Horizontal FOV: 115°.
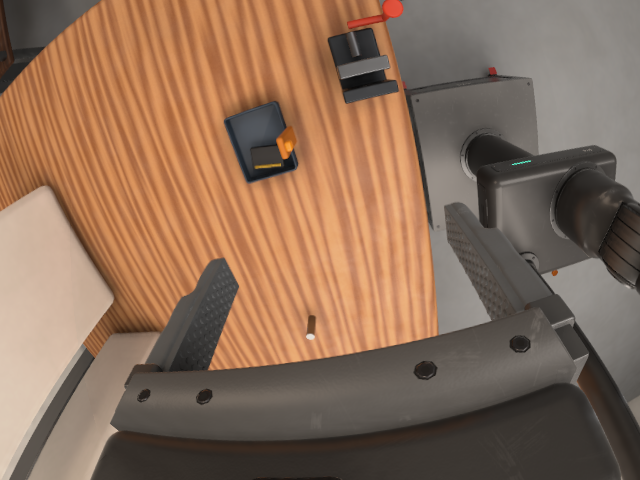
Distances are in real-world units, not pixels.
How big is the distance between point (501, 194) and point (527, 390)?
55.1 centimetres

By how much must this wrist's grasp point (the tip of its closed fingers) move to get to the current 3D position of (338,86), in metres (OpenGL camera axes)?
(0.019, 0.219, -0.254)

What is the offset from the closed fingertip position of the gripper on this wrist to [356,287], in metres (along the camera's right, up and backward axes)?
(0.060, -0.083, -0.422)

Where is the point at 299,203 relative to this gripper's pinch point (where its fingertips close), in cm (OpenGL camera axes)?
(-3.9, 6.2, -34.5)

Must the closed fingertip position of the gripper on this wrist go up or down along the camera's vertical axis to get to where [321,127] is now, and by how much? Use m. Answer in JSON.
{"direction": "up", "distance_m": 0.167}

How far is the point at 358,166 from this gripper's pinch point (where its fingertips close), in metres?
0.34

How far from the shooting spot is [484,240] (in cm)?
10.6

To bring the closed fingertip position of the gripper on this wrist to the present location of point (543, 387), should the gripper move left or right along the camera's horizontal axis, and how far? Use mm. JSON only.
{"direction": "right", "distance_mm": 35}

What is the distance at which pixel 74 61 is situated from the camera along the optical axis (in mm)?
377

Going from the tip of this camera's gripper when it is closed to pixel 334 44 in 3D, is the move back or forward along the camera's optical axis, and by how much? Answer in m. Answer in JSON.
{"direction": "forward", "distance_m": 0.179}

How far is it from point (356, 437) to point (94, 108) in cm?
60.7

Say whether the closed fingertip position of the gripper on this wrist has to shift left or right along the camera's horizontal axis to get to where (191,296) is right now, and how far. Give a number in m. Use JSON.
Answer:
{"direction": "left", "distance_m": 0.064}

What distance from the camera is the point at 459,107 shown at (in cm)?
89.8

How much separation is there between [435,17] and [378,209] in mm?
1032

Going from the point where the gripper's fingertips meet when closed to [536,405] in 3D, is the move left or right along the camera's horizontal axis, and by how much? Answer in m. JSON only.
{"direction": "right", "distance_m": 0.031}

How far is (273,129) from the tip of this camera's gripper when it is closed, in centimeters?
33.8

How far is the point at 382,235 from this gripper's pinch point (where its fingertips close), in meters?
0.38

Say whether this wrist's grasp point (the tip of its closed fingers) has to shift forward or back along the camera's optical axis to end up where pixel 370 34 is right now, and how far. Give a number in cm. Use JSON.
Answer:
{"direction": "forward", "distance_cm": 17.0}

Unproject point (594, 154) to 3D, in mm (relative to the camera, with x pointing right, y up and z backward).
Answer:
(559, 174, -460)

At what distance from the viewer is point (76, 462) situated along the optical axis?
34.7cm
